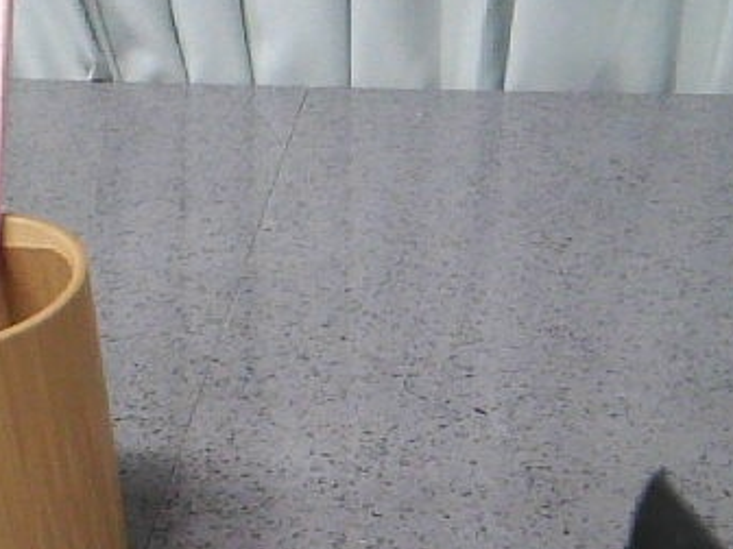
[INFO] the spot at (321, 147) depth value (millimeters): 693
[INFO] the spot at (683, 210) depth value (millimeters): 621
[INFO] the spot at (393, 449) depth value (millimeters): 443
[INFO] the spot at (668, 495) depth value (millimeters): 113
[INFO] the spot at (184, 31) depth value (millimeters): 767
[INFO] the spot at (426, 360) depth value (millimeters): 497
